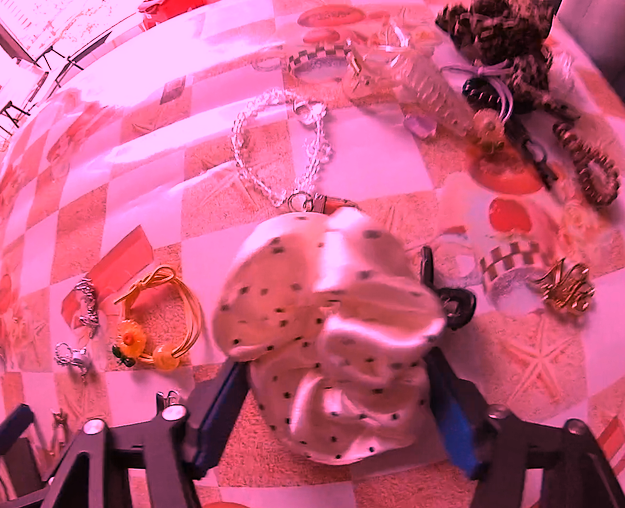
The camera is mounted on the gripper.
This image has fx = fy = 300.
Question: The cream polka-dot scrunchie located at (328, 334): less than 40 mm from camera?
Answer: No

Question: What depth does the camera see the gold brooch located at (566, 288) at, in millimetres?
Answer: 111

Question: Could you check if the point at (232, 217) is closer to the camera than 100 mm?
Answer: No

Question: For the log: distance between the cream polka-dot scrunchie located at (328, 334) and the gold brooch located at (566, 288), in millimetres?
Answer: 128

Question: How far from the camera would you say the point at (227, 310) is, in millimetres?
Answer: 91

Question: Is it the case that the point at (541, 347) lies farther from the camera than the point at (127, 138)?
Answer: No

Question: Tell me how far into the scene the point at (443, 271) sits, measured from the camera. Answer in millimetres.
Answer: 126

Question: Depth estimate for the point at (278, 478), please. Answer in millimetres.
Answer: 108

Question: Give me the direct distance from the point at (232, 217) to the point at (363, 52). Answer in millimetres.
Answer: 114

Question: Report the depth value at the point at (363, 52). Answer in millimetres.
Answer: 134

